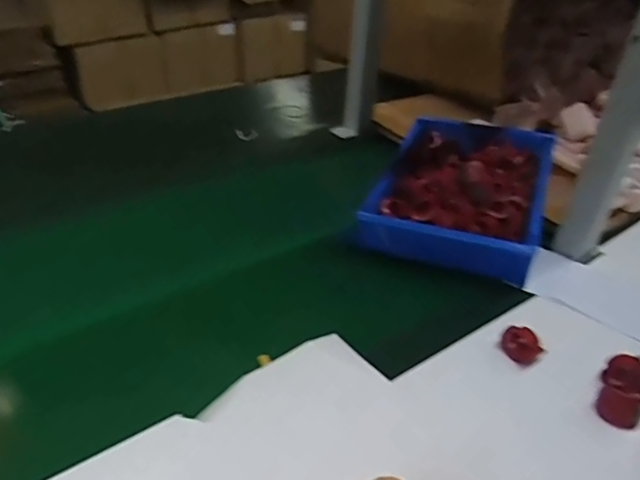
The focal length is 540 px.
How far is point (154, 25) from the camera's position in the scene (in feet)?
8.219

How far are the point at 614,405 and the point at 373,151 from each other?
1.949 ft

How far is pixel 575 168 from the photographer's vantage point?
0.814 m

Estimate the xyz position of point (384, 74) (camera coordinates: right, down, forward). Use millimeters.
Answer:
(133, -342, 1109)

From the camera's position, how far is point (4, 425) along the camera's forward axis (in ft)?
4.285

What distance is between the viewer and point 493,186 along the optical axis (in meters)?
0.725

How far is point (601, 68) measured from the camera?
123.5cm

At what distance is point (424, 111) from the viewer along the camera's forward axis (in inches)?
43.86

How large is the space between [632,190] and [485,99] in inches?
13.32

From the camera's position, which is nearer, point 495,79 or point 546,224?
point 546,224

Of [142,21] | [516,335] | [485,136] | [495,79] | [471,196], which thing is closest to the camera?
[516,335]

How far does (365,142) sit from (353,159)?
44 millimetres

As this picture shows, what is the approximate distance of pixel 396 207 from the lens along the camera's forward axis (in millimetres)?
690

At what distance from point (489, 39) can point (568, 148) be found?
239 millimetres

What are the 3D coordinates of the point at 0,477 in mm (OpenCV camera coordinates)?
(-786, 585, 1324)

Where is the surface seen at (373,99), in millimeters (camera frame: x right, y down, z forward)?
(93, -245, 942)

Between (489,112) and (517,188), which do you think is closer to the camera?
(517,188)

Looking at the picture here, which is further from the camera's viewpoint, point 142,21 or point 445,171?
point 142,21

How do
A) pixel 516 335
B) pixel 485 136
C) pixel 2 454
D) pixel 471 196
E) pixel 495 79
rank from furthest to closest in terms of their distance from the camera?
pixel 2 454, pixel 495 79, pixel 485 136, pixel 471 196, pixel 516 335

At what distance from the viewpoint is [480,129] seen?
0.808 meters

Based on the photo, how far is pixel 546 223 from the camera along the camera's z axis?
71.8cm

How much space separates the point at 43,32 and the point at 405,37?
1.883m

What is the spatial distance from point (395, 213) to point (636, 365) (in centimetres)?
30.9
